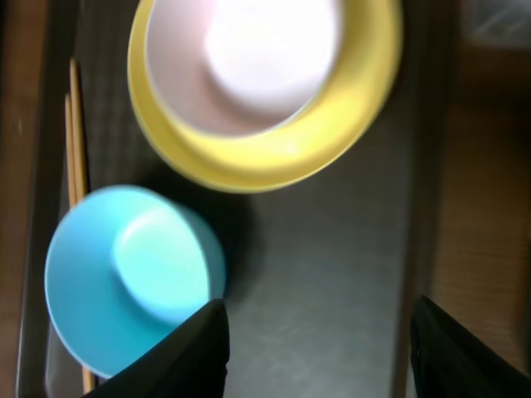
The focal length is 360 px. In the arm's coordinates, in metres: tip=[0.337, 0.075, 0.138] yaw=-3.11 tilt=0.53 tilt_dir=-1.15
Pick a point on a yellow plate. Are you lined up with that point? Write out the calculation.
Yellow plate: pixel (292, 144)
Going straight down, the gripper lands at: (360, 263)
Gap right in the picture ≈ -0.046 m
Gap up in the picture ≈ 0.078 m
Picture right, in the arm's axes = (cos(yaw), sin(yaw)) = (cos(-3.11), sin(-3.11)) = (-1.000, -0.032)
Picture up, in the arm's axes = (-sin(yaw), cos(yaw)) = (0.032, -1.000)
Move = gap right × picture right + gap up × picture up = -0.046 × (-1.000, -0.032) + 0.078 × (0.032, -1.000) = (0.048, -0.077) m
Goal = tip + move = (0.337, 0.075) + (0.048, -0.077) = (0.385, -0.002) m
Distance to move = √(0.048² + (-0.077)²) = 0.091 m
Lined up (within 0.02 m)? 0.091 ≥ 0.02, so no
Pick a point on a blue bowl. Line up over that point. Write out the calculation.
Blue bowl: pixel (127, 271)
Going straight down, the gripper lands at: (360, 263)
Gap right in the picture ≈ -0.176 m
Gap up in the picture ≈ -0.012 m
Picture right, in the arm's axes = (cos(yaw), sin(yaw)) = (cos(-3.11), sin(-3.11)) = (-1.000, -0.032)
Picture up, in the arm's axes = (-sin(yaw), cos(yaw)) = (0.032, -1.000)
Move = gap right × picture right + gap up × picture up = -0.176 × (-1.000, -0.032) + (-0.012) × (0.032, -1.000) = (0.176, 0.018) m
Goal = tip + move = (0.337, 0.075) + (0.176, 0.018) = (0.513, 0.093) m
Distance to move = √(0.176² + 0.018²) = 0.177 m
Lined up to begin with (within 0.02 m)? 0.177 ≥ 0.02, so no
